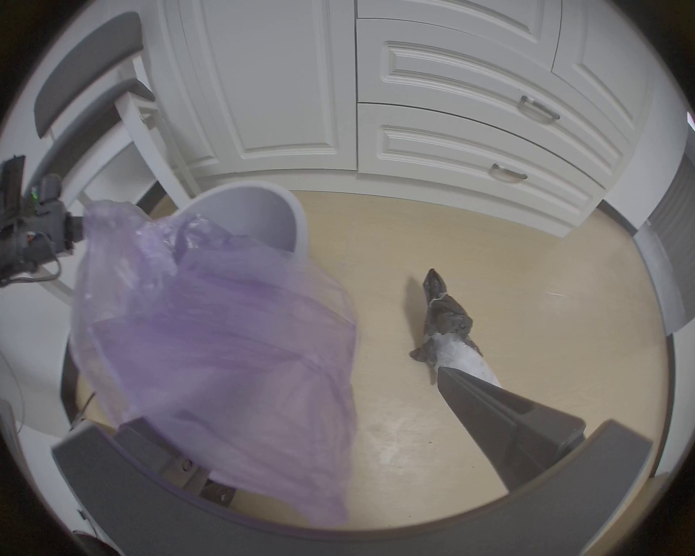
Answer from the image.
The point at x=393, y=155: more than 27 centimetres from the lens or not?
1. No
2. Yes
2

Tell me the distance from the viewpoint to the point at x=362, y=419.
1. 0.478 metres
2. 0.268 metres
2

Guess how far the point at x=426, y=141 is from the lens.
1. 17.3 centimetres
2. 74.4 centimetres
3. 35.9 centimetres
3

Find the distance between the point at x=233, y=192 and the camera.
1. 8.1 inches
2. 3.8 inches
1

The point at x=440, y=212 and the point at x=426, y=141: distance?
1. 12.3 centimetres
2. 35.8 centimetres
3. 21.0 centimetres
3

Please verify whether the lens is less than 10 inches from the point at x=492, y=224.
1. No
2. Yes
1

